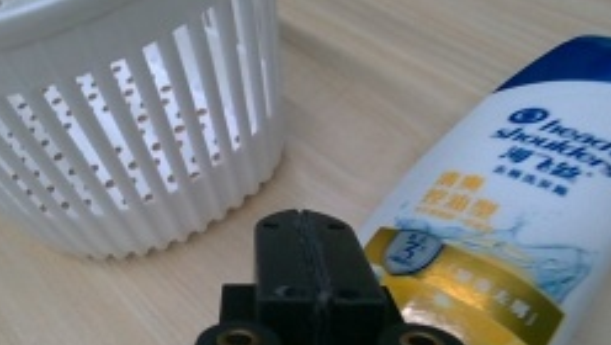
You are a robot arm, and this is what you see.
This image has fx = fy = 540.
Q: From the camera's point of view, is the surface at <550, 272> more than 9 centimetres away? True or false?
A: True
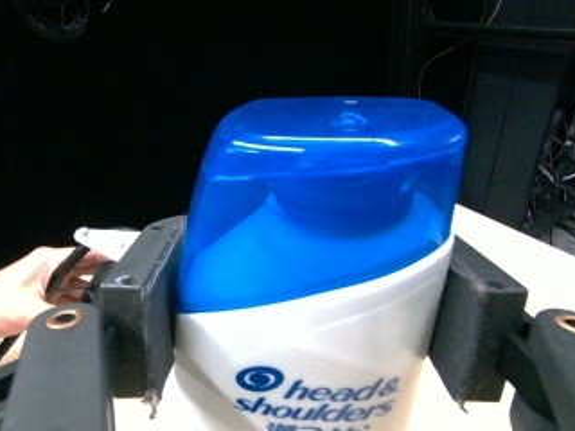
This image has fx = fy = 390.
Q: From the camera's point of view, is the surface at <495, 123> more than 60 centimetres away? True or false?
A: True
